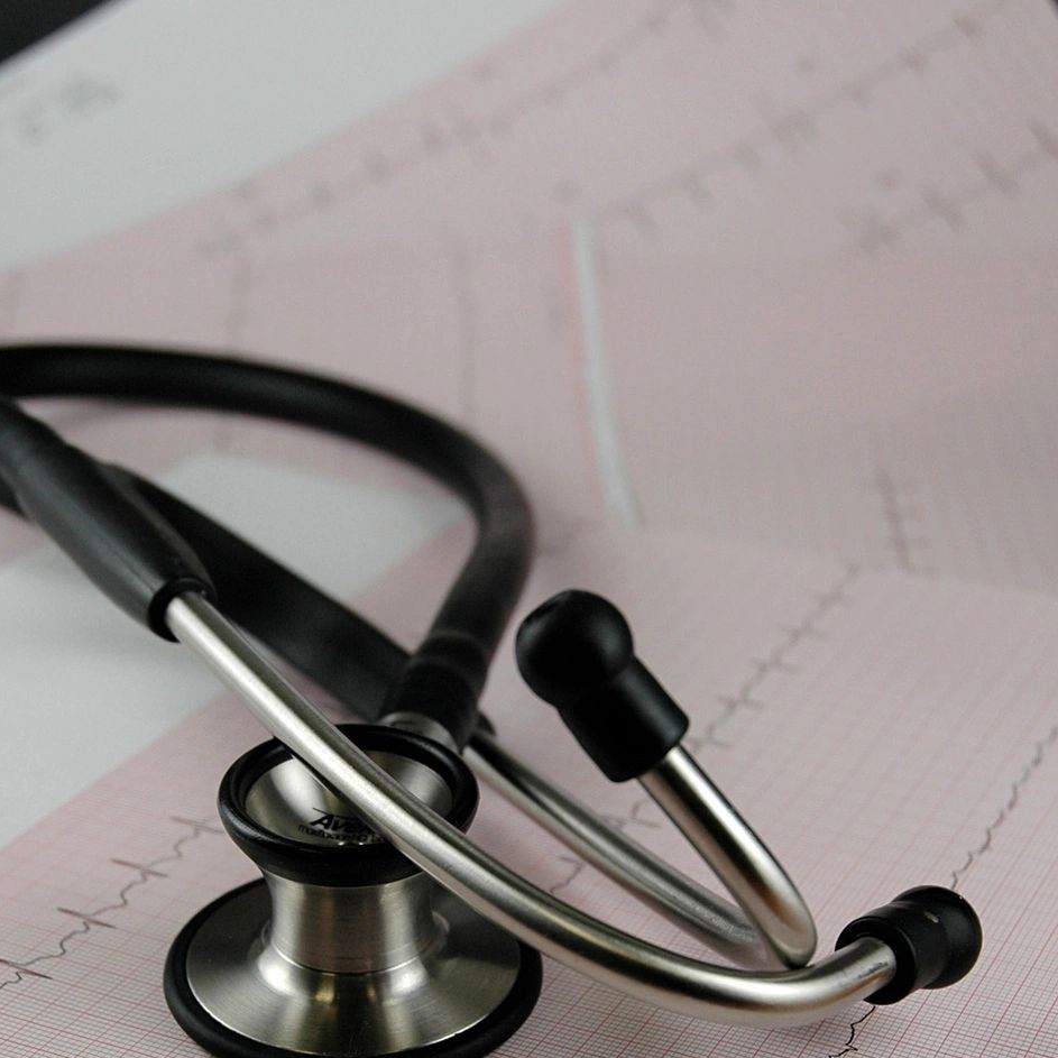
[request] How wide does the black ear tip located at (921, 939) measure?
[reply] That'd be about 1.2 centimetres.
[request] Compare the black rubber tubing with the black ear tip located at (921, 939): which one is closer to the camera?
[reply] The black ear tip, I think.
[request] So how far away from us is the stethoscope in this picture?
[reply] Looks like 34.1 centimetres.
